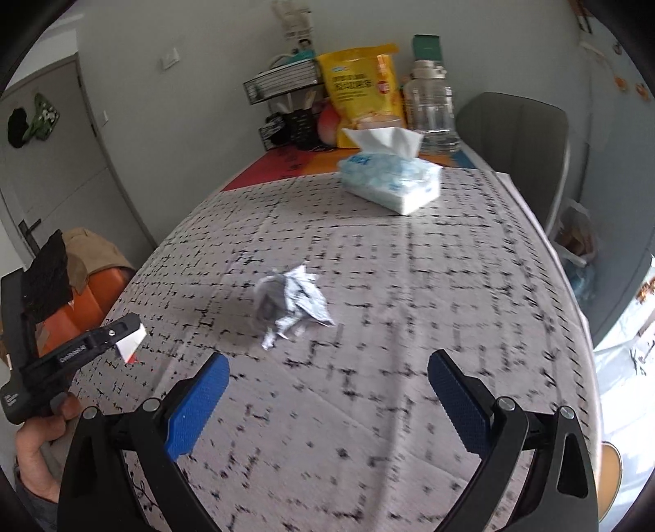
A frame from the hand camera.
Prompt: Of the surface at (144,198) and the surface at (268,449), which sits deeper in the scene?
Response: surface at (144,198)

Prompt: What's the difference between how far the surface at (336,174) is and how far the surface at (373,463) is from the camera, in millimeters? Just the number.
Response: 348

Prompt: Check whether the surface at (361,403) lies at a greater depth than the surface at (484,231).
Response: No

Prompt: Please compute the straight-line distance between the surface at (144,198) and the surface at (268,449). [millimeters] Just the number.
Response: 1659

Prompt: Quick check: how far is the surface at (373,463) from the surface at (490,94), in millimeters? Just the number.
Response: 1031

